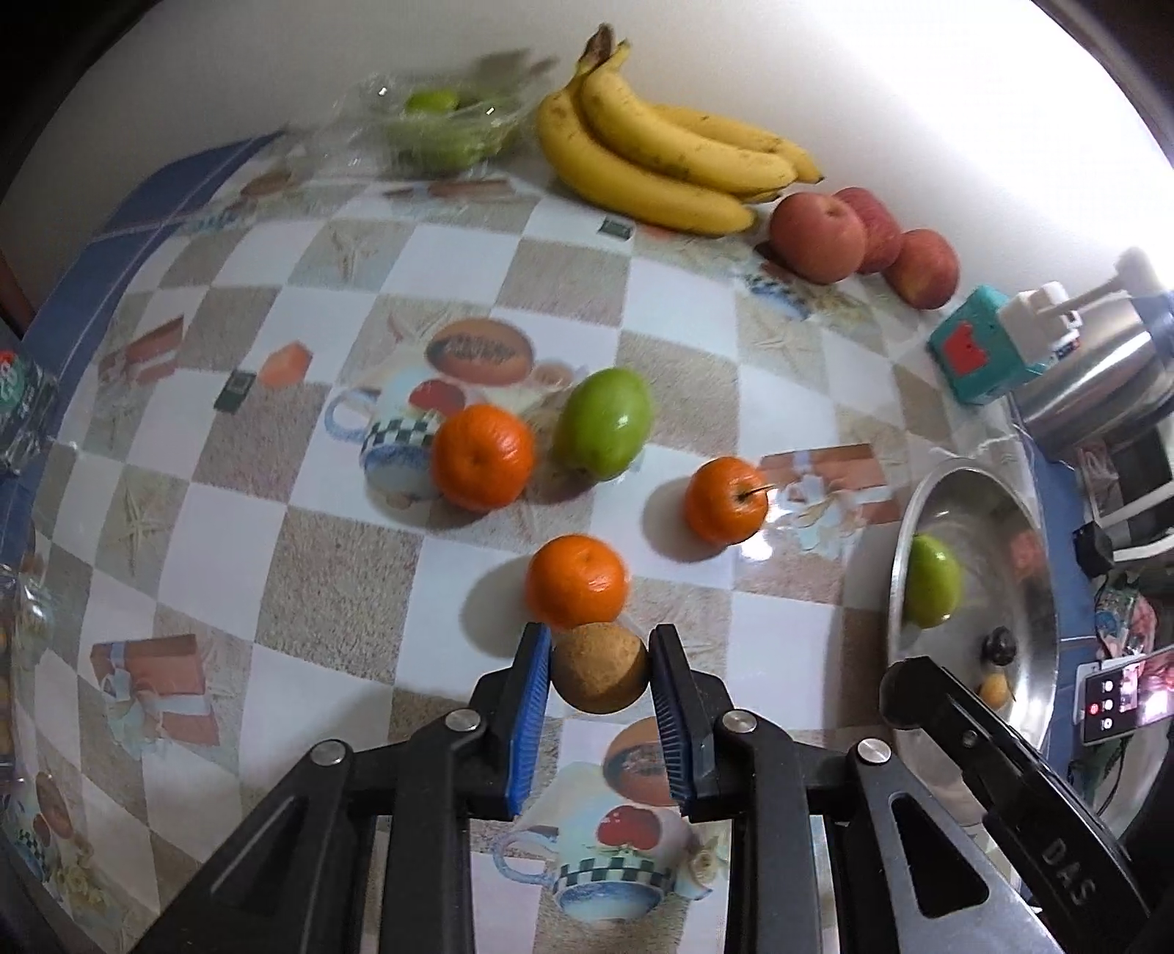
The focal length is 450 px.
From the camera's view, to reach the steel bowl near (963, 505), which way must the green fruit near (605, 422) travel horizontally?

right

Is the green fruit near (605, 422) under 2cm wide? Reply YES or NO.

NO

